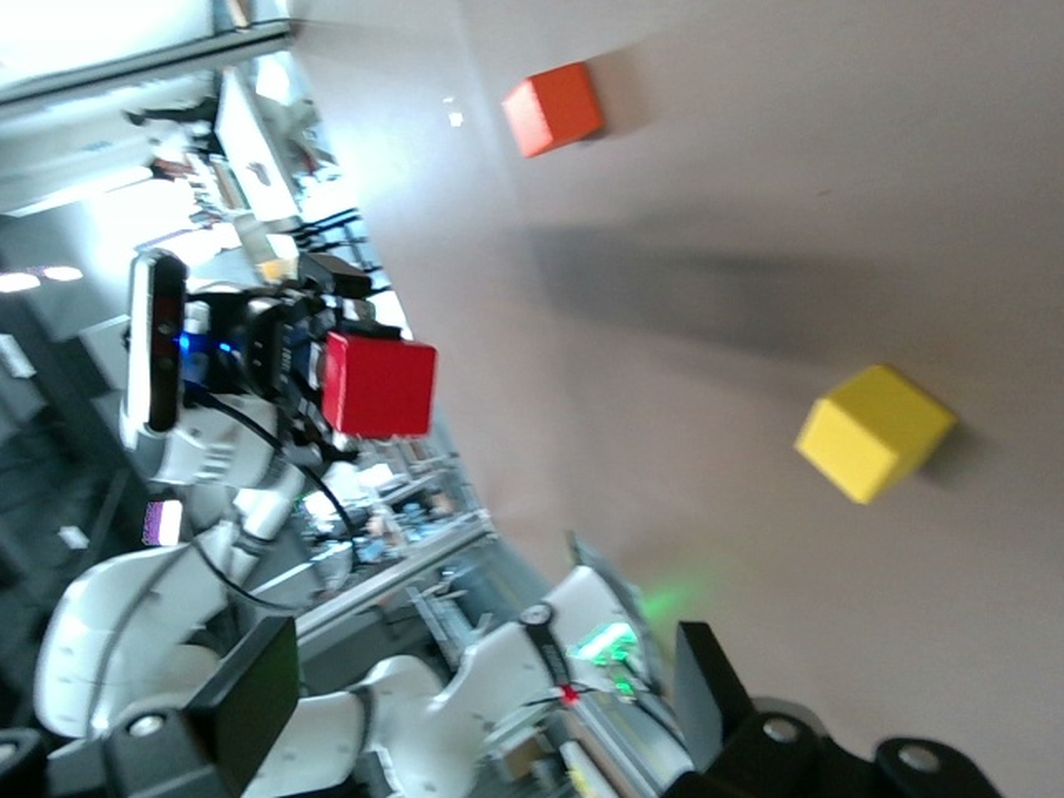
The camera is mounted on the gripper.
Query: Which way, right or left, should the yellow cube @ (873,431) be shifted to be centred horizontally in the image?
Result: Left
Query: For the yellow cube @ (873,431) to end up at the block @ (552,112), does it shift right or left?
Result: Left
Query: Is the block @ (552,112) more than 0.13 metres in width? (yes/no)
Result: No
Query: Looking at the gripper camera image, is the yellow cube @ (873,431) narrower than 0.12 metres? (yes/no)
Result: Yes
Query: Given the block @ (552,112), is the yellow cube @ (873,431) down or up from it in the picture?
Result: Down
